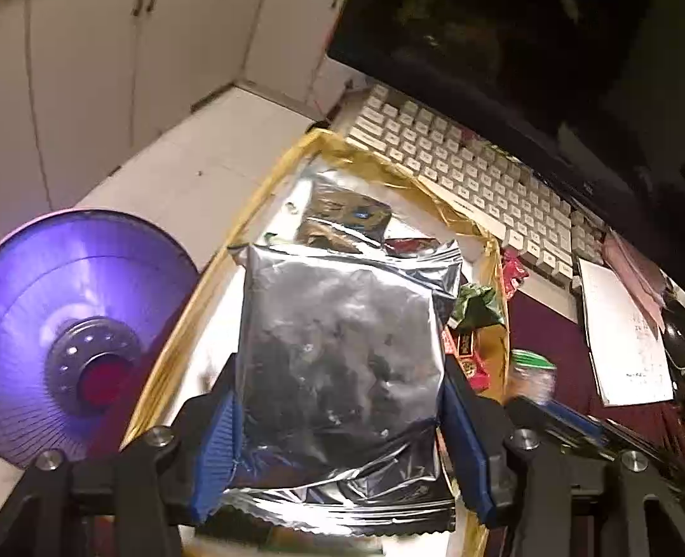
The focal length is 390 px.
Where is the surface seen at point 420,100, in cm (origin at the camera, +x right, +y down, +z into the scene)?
(8.8, -19.9, 40.3)

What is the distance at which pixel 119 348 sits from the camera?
451 mm

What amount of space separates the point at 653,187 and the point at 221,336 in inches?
20.24

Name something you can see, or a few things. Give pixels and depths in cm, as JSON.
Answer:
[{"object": "large silver foil packet", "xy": [338, 355], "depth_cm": 9.8}, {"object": "purple dish heater", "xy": [71, 316], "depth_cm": 41.1}]

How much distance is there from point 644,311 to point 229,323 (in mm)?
476

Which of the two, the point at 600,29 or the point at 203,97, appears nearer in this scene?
the point at 600,29

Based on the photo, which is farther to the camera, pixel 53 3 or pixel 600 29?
pixel 53 3

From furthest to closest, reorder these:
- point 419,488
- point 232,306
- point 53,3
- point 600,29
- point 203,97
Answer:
point 203,97
point 53,3
point 600,29
point 232,306
point 419,488

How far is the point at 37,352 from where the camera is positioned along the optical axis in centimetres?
38.0

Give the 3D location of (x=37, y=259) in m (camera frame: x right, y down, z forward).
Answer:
(-0.363, -0.020, 0.364)

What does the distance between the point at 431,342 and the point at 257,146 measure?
148.9 cm

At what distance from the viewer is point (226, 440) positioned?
88 mm

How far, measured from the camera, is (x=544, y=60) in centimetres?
32.0

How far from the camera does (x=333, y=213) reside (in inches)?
10.44

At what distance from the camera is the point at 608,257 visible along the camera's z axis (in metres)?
0.400

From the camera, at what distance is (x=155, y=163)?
47.73 inches

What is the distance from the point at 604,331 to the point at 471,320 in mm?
225

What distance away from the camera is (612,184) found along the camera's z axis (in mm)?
399
